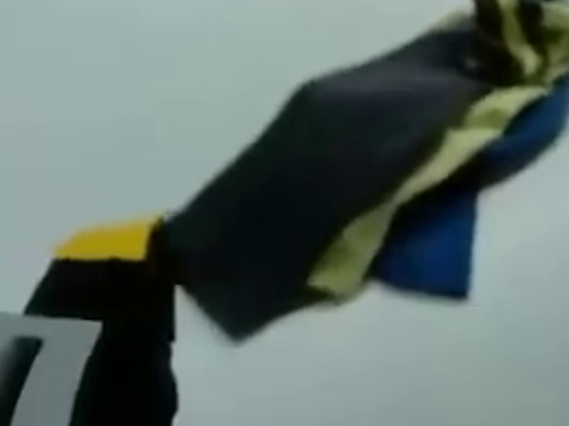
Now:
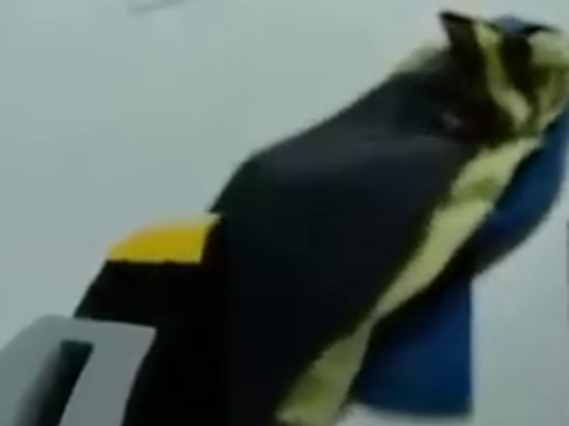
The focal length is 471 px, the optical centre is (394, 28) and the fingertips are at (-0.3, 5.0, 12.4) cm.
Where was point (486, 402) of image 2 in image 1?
[484, 292]
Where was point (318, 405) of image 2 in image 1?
[344, 273]
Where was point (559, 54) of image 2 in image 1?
out of view
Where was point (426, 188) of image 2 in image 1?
[444, 112]
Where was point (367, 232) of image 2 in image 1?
[394, 137]
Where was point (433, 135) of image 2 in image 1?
[454, 73]
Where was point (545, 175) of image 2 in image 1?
[550, 117]
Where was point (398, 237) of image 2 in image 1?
[417, 144]
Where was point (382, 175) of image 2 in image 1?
[409, 99]
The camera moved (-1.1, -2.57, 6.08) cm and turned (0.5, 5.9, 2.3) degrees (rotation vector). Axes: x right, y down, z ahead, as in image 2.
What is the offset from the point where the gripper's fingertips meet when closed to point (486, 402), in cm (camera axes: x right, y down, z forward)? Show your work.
Match in image 1: (484, 292)
Lens distortion: too large to triangulate
Depth ~ 14.7 cm
Right of the camera ~ 3.8 cm
Down from the camera ~ 15.6 cm
Offset = (right, down, depth) - fingertips = (3.8, 15.6, 14.7) - (-0.3, 5.0, 12.4) = (4.1, 10.6, 2.3) cm
Between the fingers? no
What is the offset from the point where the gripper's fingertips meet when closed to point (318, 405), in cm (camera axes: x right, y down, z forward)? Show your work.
Match in image 1: (344, 273)
Lens distortion: too large to triangulate
Depth ~ 13.9 cm
Right of the camera ~ -3.0 cm
Down from the camera ~ 14.8 cm
Offset = (right, down, depth) - fingertips = (-3.0, 14.8, 13.9) - (-0.3, 5.0, 12.4) = (-2.7, 9.8, 1.5) cm
Between the fingers? no
